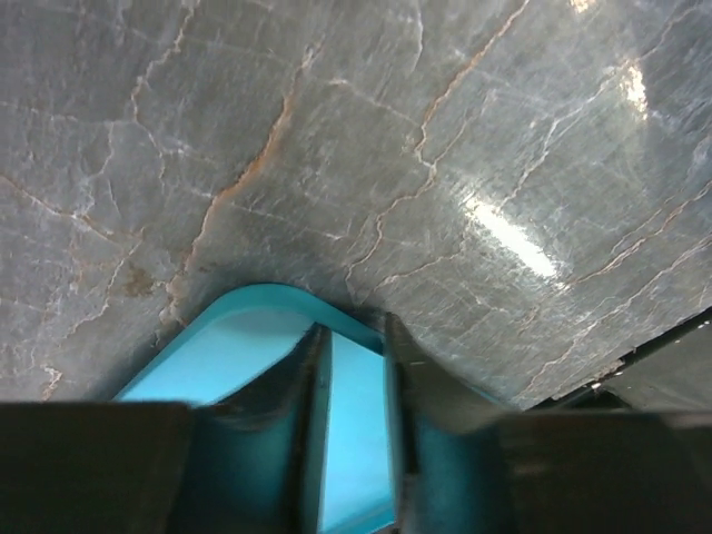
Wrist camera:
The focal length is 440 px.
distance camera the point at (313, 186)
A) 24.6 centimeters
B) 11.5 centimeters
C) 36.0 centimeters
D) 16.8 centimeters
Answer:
B)
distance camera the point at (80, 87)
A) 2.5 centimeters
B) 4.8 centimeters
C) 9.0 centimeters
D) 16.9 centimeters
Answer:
C)
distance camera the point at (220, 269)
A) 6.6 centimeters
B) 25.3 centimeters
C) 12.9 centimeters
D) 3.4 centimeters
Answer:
C)
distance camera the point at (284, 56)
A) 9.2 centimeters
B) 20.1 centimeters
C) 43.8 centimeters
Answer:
A)
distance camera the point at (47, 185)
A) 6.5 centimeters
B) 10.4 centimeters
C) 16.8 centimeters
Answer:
B)
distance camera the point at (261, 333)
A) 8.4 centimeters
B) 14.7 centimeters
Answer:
B)
